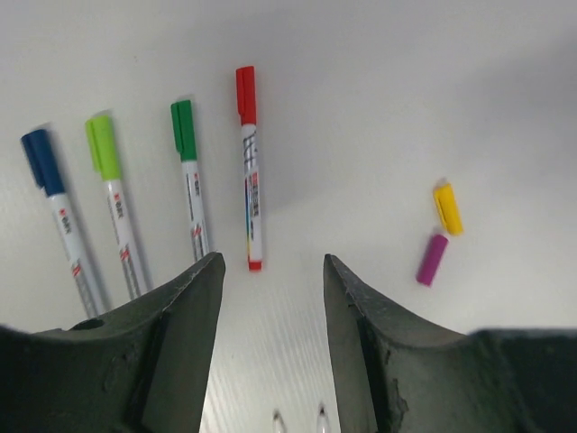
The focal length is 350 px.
If an object sitting exactly at the photo's centre swapped places with the purple cap at pixel (437, 244), which way would the purple cap at pixel (437, 244) move, left or right?
Answer: left
Suppose the image is mirrored top-to-bottom; is the yellow cap at pixel (445, 202) then positioned lower in it than the red cap at pixel (245, 74)?
Answer: no
Asked which side of the purple cap at pixel (437, 244) the red cap at pixel (245, 74) is on, which answer would be a lie, left or right?
Answer: right
